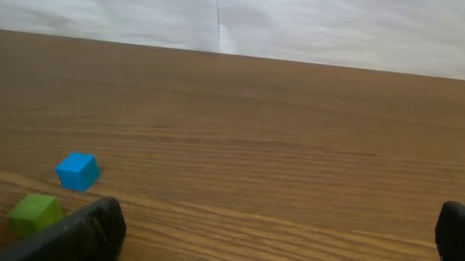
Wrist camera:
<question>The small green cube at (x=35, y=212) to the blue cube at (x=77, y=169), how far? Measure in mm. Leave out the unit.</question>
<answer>58</answer>
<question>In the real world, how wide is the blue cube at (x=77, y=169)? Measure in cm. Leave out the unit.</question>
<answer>4</answer>
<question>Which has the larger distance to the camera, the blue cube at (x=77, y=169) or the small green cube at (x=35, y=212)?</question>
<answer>blue cube</answer>
